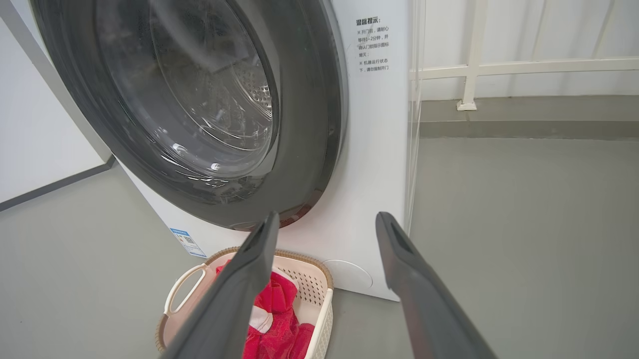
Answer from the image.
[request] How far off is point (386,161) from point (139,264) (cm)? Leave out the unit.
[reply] 81.2
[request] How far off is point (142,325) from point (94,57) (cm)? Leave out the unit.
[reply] 58.1
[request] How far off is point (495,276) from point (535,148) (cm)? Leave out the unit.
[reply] 56.1
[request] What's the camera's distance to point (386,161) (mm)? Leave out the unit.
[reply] 304
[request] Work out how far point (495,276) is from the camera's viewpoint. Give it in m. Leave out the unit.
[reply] 0.501
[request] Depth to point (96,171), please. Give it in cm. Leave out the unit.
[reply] 128.5
